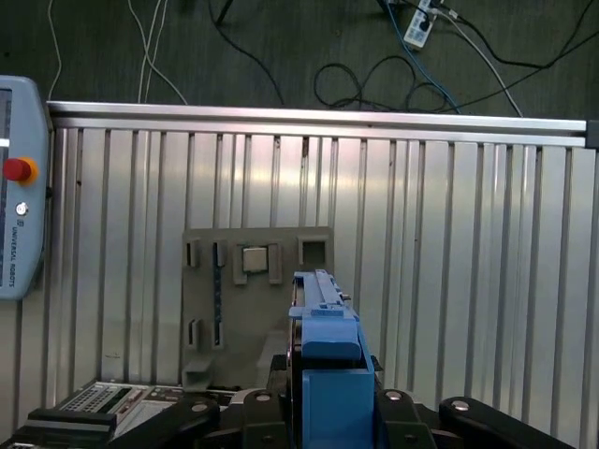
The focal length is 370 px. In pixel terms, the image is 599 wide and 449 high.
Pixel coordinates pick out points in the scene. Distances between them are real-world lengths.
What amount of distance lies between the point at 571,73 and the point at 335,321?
5.484 feet

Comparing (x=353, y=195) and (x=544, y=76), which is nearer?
(x=353, y=195)

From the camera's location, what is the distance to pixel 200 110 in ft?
1.691

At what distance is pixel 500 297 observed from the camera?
50.8 cm

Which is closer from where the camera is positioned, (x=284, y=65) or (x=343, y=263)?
(x=343, y=263)

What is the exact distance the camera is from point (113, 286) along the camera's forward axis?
1.709 feet

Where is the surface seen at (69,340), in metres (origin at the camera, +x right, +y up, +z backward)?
(-0.324, -0.159, -0.523)

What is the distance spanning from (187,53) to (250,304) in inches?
46.80

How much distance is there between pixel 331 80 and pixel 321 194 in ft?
3.191

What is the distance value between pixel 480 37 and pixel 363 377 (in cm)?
157.2

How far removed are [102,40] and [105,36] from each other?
0.020 meters

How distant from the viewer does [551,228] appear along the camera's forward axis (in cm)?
50.5

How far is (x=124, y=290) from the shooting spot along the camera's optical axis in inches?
20.50

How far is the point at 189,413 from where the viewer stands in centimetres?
10.4

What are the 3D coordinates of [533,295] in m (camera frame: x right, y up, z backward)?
(0.325, -0.091, -0.507)

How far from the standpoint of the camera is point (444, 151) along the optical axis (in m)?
0.508

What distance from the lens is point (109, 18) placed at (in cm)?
137.9

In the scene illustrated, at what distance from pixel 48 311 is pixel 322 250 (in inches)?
15.89

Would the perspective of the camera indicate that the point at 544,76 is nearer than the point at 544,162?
No

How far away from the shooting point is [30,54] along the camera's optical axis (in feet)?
4.581

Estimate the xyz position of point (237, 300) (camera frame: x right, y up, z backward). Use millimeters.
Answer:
(-82, -98, -508)
